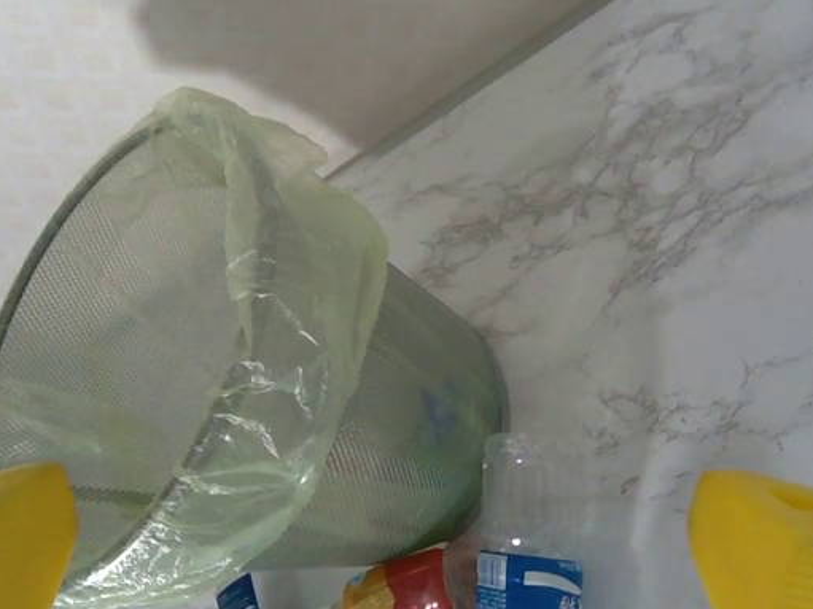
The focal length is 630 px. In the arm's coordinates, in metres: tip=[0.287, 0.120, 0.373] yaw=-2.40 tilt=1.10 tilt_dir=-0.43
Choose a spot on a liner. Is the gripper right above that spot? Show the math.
Liner: pixel (299, 271)
Spot straight below the gripper: (786, 597)
Gap right in the picture ≈ -0.101 m
Gap up in the picture ≈ 0.109 m
Picture right, in the arm's axes = (cos(yaw), sin(yaw)) = (cos(-2.40), sin(-2.40)) = (-0.737, -0.675)
Picture up, in the arm's axes = (-sin(yaw), cos(yaw)) = (0.675, -0.737)
Move = gap right · picture right + gap up · picture up = -0.101 · (-0.737, -0.675) + 0.109 · (0.675, -0.737) = (0.148, -0.012) m
Target = tip + move = (0.287, 0.120) + (0.148, -0.012) = (0.435, 0.108) m
Distance to move = √(0.148² + (-0.012)²) = 0.148 m
Lined up (within 0.02 m)? 0.148 ≥ 0.02, so no
